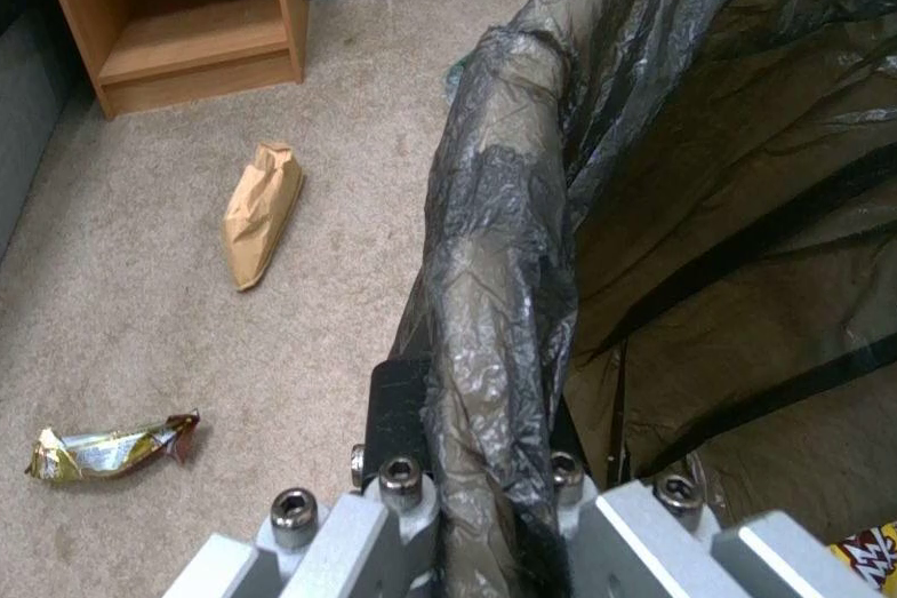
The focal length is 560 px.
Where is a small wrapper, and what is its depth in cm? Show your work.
Location: (77, 457)
Edges: (30, 458), (188, 439)
Apparent span = sqrt((188 - 30)^2 + (458 - 439)^2) = 159 px
Real span: about 16.5 cm
Distance from the camera = focal length * real span / apparent span = 560 * 16.5 / 159 = 58.1 cm
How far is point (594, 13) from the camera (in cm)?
16.8
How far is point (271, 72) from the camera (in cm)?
105.4
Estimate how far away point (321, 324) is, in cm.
70.8
